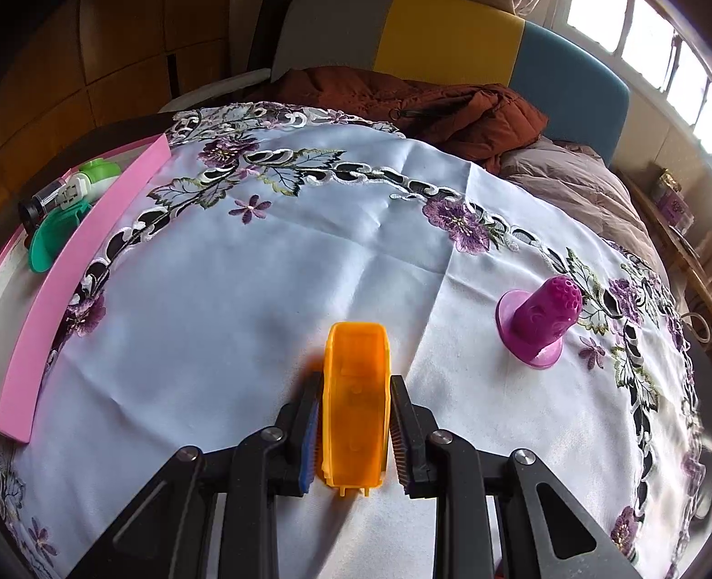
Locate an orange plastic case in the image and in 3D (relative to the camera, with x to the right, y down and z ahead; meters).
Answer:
(354, 401), at (0.000, 0.040, 0.096)

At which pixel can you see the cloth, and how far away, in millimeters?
(266,287), 143 millimeters

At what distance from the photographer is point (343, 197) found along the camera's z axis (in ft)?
0.653

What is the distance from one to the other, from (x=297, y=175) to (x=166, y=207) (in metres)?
0.112

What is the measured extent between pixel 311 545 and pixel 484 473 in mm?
72

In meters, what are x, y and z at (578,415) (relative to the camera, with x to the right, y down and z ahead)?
(0.138, 0.074, 0.118)

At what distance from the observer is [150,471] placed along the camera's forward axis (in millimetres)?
76

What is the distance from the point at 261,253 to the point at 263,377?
0.075 metres

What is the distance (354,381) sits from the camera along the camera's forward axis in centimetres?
10.0

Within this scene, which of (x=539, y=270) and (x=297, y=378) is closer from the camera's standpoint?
(x=297, y=378)

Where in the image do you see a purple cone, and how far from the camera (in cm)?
[539,317], 13.3 cm

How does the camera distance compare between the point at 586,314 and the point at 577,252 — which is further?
the point at 577,252

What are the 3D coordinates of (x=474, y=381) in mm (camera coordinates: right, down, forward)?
(60, 45, 127)

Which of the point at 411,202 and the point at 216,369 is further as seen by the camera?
the point at 411,202

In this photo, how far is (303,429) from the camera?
7.8cm

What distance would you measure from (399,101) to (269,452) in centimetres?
57.8

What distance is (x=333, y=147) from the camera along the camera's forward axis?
0.819ft

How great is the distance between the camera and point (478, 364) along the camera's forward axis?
0.437 feet

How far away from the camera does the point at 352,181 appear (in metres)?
0.212

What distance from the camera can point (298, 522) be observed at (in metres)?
0.079
